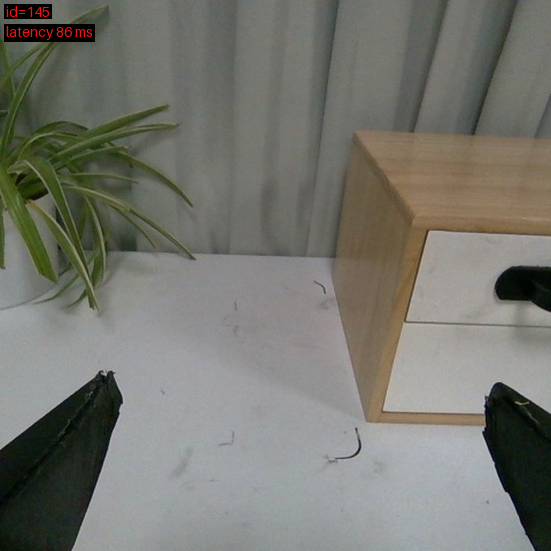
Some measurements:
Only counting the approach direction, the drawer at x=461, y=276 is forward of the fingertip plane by 8.7 in.
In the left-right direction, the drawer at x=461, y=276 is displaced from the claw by 5.8 in to the right.
